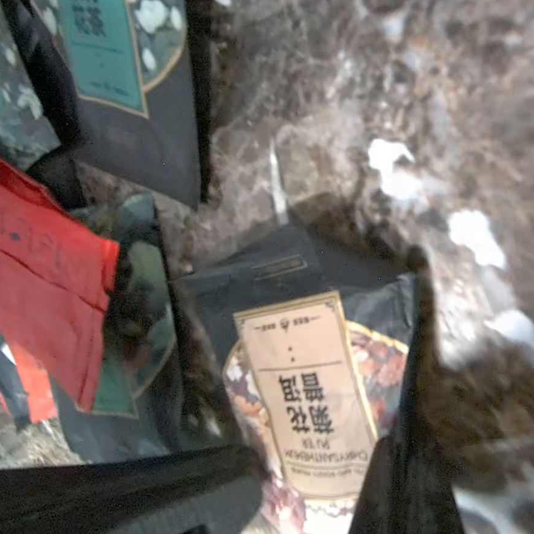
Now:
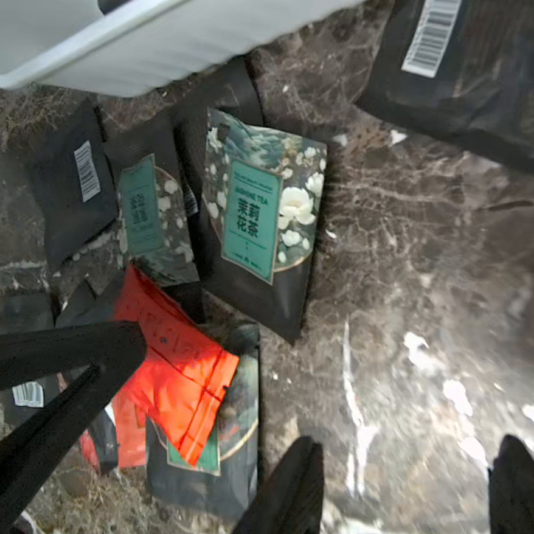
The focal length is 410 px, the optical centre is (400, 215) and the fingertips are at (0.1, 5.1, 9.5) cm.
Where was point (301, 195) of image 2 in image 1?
out of view
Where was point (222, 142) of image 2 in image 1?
out of view
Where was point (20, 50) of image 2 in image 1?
out of view
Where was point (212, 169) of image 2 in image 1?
out of view
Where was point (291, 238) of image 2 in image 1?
[151, 16]
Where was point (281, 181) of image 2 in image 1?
out of view
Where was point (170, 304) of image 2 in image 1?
[32, 189]
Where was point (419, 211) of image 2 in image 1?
out of view
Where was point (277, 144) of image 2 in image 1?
out of view
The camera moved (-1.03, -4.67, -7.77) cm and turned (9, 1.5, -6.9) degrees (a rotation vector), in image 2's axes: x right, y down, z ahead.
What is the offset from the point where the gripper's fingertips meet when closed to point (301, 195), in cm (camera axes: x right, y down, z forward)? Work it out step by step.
Same point in image 1: out of view, so can't triangulate
Estimated depth ≈ 17.8 cm
Right of the camera = (x - centre x) · depth / focal length = (301 - 400) · 17.8 / 410 = -4.3 cm
Down from the camera = (y - centre y) · depth / focal length = (195 - 215) · 17.8 / 410 = -0.9 cm
Offset = (right, down, depth) - fingertips = (-4.3, -0.9, 17.8) - (0.1, 5.1, 9.5) = (-4.4, -6.0, 8.3) cm
If I closed now, would that point be between the fingertips? no
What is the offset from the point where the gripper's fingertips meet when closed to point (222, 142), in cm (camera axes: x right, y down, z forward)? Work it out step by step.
Same point in image 1: out of view, so can't triangulate
Estimated depth ≈ 20.2 cm
Right of the camera ≈ -8.8 cm
Down from the camera ≈ -3.4 cm
Offset = (right, down, depth) - fingertips = (-8.8, -3.4, 20.2) - (0.1, 5.1, 9.5) = (-8.9, -8.5, 10.7) cm
If I closed now, would that point be between the fingertips? no
